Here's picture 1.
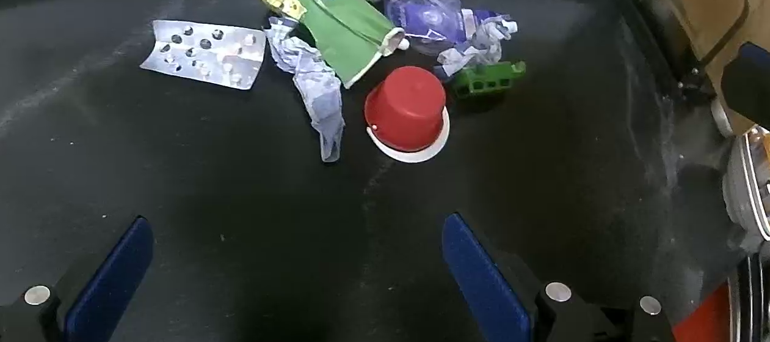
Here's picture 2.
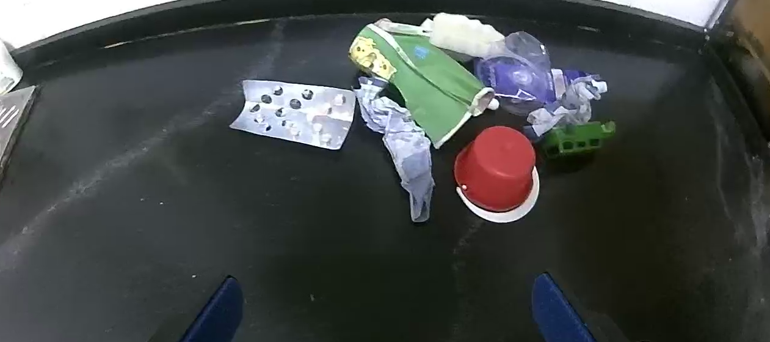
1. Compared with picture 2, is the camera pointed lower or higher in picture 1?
lower
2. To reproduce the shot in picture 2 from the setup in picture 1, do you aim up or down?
up
